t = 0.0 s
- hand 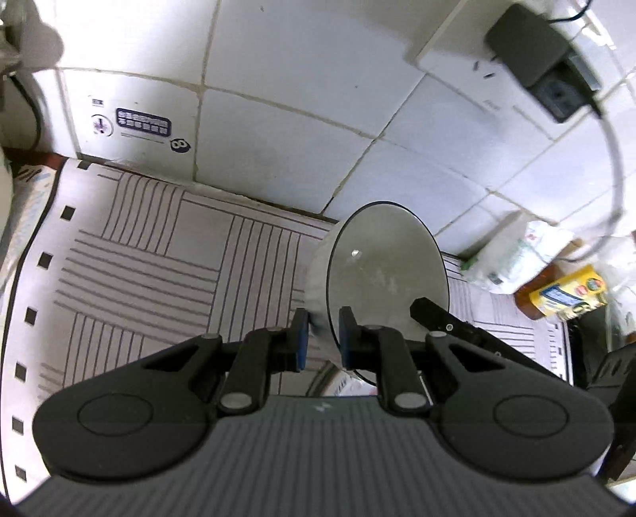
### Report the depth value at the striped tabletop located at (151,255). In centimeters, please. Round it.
25

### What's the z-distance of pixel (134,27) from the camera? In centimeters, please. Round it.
14

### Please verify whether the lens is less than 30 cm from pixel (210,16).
yes

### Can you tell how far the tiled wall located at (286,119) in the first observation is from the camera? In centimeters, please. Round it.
23

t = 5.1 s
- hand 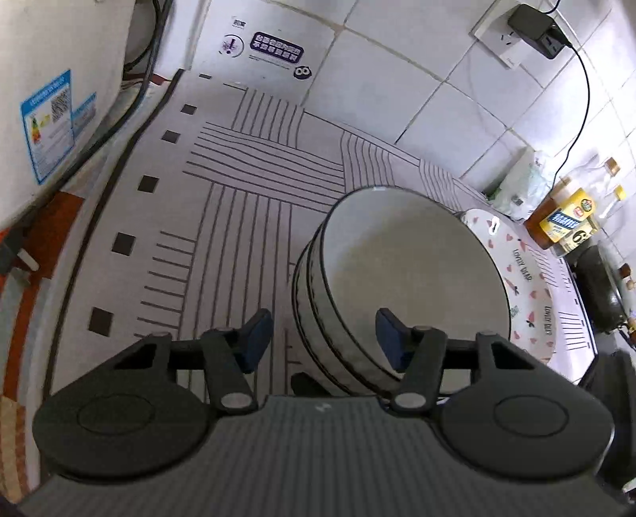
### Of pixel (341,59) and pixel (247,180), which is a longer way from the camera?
pixel (341,59)

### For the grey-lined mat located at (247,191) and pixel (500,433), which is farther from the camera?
grey-lined mat located at (247,191)

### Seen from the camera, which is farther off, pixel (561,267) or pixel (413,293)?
pixel (561,267)

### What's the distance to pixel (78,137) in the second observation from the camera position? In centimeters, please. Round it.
15

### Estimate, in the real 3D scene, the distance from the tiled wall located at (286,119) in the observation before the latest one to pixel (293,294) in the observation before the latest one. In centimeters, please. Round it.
16

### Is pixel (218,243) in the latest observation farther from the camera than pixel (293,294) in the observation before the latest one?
no

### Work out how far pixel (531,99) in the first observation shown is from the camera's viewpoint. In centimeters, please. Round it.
18

